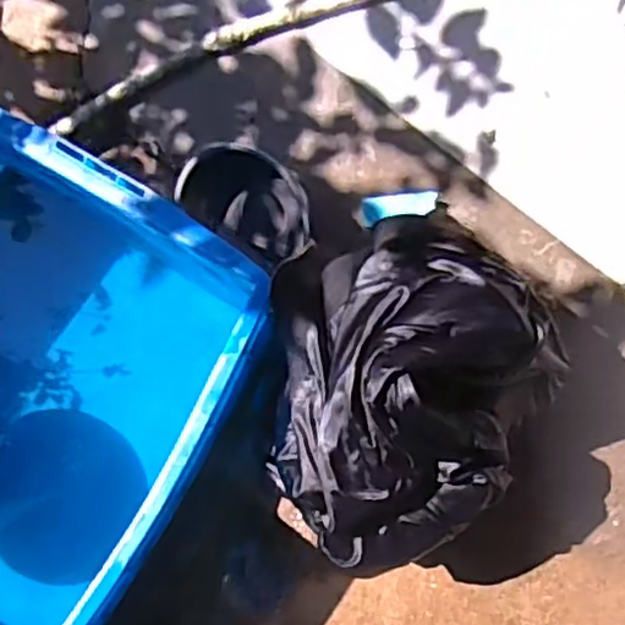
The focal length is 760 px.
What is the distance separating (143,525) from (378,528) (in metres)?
0.24

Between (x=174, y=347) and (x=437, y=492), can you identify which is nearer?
(x=437, y=492)

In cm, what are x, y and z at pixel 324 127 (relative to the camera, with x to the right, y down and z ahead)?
(1.8, -23.9, 108.3)

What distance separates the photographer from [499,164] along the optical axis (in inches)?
41.49

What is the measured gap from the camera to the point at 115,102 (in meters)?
1.10

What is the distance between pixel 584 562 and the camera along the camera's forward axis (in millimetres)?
971

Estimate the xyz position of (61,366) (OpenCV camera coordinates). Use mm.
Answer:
(-327, 77, 999)

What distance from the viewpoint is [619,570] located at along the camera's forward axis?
96.6cm

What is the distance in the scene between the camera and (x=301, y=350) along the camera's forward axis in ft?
2.50

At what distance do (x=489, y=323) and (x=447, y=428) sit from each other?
0.10 meters

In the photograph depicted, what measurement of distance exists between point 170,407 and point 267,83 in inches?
18.04

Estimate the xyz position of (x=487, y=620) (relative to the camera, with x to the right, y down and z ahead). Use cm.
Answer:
(23.9, 42.2, 97.4)

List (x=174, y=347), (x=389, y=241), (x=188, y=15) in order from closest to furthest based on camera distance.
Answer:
(x=389, y=241) < (x=174, y=347) < (x=188, y=15)

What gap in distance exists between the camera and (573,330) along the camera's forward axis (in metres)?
1.01

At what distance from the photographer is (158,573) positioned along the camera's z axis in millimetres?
985

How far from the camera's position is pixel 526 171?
1047mm

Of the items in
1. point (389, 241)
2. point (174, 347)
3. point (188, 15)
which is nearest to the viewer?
point (389, 241)

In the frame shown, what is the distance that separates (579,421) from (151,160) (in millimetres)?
691

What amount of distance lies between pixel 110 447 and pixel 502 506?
0.53 metres

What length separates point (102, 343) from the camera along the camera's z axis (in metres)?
1.00

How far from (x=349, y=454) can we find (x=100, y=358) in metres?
0.43

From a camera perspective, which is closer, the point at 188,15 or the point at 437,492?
the point at 437,492
